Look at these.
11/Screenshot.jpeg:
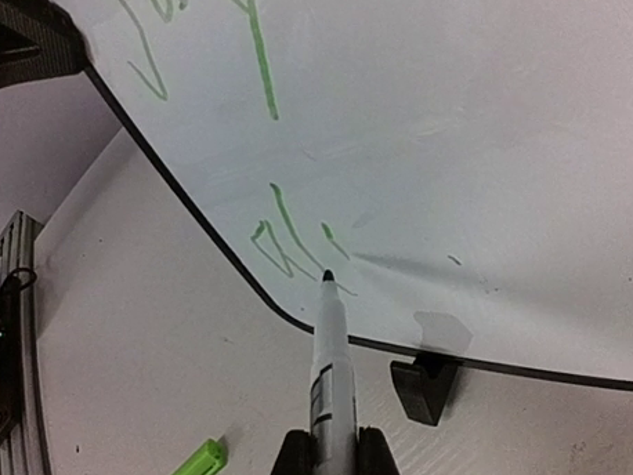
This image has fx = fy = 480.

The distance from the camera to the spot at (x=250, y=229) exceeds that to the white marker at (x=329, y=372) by 57 millimeters.
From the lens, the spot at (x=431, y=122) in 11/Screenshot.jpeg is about 90 millimeters away.
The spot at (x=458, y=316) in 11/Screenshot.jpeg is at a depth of 142 millimeters.
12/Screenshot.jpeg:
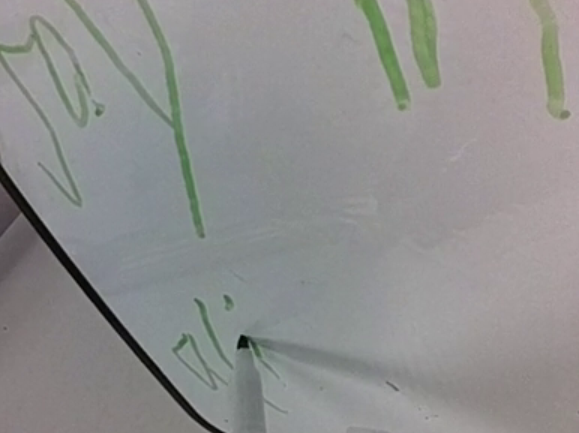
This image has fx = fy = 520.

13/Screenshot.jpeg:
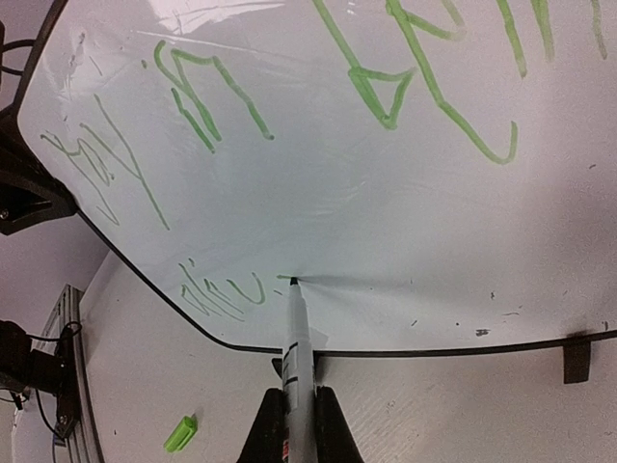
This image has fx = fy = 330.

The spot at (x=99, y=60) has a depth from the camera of 90 millimeters.
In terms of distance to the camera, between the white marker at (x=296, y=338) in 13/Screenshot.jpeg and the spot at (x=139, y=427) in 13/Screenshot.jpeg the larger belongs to the spot at (x=139, y=427) in 13/Screenshot.jpeg.
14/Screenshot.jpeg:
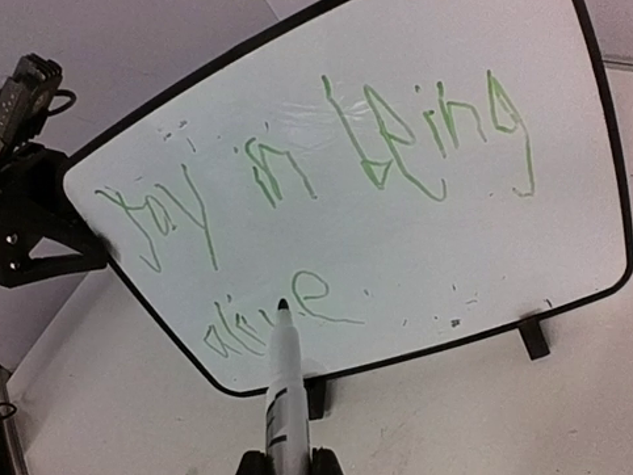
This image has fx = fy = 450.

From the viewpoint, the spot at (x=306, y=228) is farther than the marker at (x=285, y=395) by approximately 136 millimeters.
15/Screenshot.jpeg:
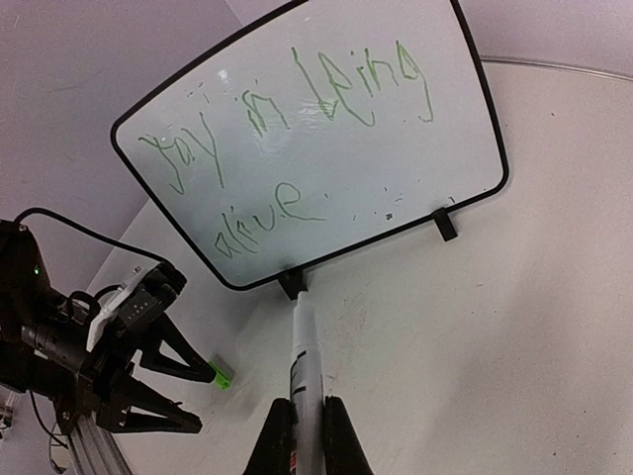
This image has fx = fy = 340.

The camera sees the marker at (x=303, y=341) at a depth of 108 millimeters.
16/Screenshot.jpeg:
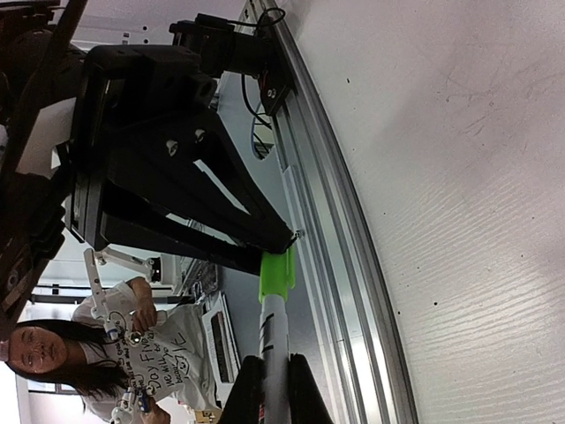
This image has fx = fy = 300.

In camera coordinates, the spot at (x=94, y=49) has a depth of 92 millimeters.
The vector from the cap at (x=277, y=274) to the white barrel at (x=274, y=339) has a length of 32 millimeters.
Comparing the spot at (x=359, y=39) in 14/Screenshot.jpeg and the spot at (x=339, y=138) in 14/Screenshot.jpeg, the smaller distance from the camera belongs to the spot at (x=359, y=39) in 14/Screenshot.jpeg.
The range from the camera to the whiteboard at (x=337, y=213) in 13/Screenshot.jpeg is 114 millimeters.
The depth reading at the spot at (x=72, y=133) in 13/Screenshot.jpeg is 119 millimeters.
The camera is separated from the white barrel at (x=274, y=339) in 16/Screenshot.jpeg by 94 millimeters.
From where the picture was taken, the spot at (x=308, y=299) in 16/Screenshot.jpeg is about 318 millimeters away.
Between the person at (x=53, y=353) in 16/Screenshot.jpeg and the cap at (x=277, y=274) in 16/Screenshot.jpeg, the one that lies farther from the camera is the person.
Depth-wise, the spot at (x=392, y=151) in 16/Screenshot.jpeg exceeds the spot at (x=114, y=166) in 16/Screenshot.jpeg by 133 millimeters.
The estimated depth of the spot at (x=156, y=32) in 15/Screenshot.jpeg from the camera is 563 millimeters.
